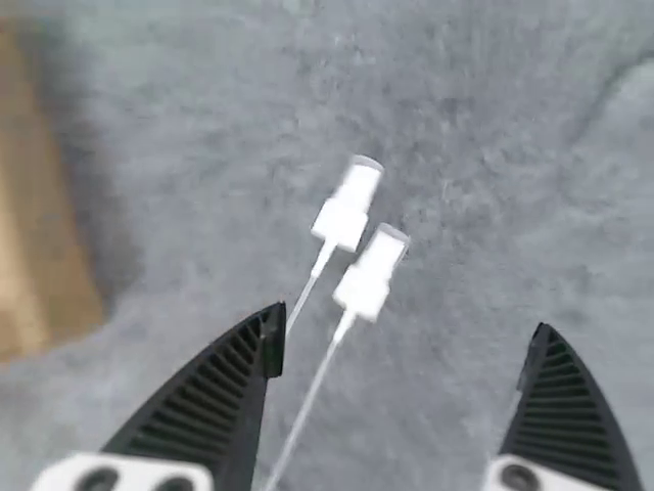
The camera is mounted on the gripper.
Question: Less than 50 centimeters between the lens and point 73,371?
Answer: yes

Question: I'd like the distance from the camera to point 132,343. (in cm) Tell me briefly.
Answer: Point 132,343 sits about 24.3 centimeters away.

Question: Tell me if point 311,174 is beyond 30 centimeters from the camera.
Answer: no

